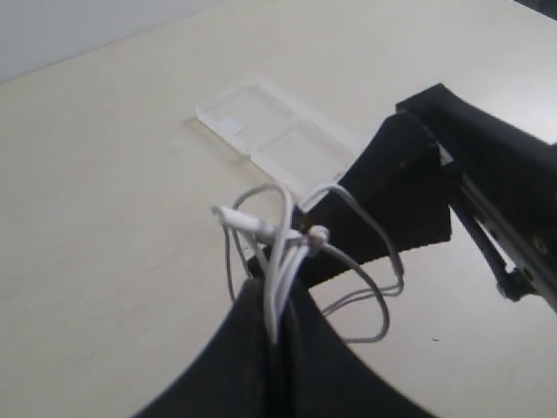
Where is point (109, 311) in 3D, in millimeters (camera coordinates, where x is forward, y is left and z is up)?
(416, 148, -89)

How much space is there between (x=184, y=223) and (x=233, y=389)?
1.376ft

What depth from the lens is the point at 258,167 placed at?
1.767ft

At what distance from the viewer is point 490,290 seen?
471 mm

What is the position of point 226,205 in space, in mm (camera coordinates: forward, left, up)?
(501, 56, 4)

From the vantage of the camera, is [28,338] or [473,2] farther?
[473,2]

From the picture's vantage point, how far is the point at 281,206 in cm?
50.1

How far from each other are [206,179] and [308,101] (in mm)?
192

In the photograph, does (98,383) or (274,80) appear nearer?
(98,383)

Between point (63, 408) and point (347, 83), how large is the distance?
1.667 feet

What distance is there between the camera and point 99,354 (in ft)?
1.288

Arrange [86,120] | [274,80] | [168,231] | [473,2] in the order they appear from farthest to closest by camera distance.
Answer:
[473,2] → [274,80] → [86,120] → [168,231]

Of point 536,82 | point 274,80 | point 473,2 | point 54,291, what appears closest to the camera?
point 54,291

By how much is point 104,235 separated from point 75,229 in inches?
1.19

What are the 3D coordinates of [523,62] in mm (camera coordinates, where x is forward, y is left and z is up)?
(733, -378, 226)

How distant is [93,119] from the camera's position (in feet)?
1.837

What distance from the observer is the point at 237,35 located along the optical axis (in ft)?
2.300

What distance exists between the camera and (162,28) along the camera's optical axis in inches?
27.34

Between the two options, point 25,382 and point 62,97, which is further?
point 62,97

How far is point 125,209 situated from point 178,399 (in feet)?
1.443

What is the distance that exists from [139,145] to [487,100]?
474mm

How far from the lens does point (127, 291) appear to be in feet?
1.408

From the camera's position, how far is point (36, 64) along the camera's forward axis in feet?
1.973
